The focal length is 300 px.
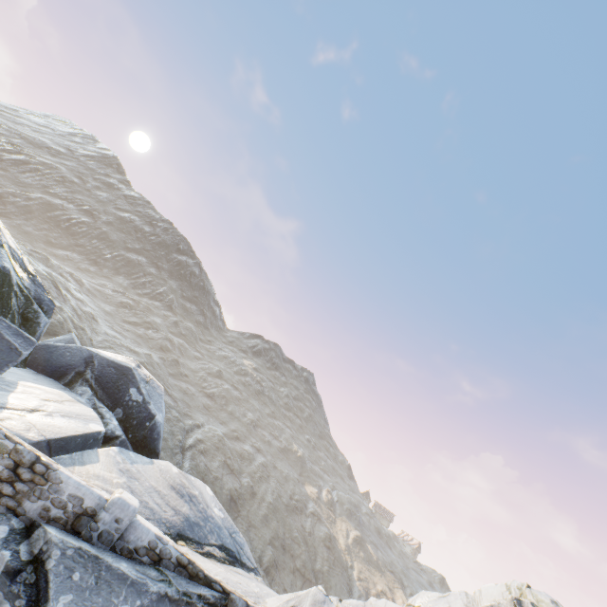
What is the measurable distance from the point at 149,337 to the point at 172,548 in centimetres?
5152

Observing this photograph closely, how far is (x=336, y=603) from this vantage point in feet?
27.4

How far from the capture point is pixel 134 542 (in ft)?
24.0

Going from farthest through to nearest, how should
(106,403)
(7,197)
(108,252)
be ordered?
(108,252), (7,197), (106,403)

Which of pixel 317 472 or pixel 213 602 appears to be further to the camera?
pixel 317 472

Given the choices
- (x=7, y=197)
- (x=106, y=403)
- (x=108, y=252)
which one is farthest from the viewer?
(x=108, y=252)

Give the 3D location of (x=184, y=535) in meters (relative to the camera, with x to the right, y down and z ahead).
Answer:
(-4.34, 8.46, 11.07)

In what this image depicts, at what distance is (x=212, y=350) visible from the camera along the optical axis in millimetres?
79312

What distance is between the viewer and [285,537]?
35250mm

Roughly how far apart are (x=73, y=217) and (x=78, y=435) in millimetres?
75906

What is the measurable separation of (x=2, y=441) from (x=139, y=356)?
124 feet

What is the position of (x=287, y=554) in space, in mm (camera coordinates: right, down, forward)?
(-1724, 27638, 33438)

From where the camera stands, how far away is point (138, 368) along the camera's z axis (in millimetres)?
17500

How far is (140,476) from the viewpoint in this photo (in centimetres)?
1173

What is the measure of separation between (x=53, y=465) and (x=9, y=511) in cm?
104

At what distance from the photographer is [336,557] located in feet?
133

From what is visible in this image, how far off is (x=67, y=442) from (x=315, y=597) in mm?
8762

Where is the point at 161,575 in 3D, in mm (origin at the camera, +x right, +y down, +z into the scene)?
(-3310, 6344, 7086)

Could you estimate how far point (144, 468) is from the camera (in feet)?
40.7

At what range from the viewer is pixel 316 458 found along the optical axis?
74.4 metres

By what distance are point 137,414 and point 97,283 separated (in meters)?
54.2

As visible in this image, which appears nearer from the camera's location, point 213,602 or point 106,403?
point 213,602
